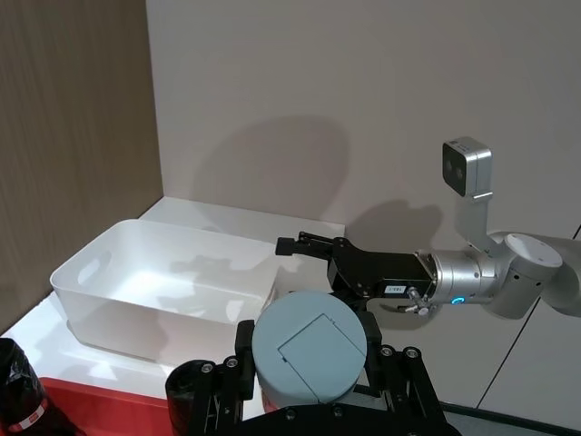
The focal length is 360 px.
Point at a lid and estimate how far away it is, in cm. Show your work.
Position in the image: (309, 350)
Endpoints: (253, 353), (366, 342)
Size in the image = √((366 − 253)² + (353 − 342)²) = 114 px
Actual size ≈ 5.0 cm
Distance from the camera = focal length × actual size ÷ size in the image = 360 × 5.0 ÷ 114 = 15.8 cm
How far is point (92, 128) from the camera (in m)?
0.665
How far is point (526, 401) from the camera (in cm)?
111.8
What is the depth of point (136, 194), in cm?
84.9
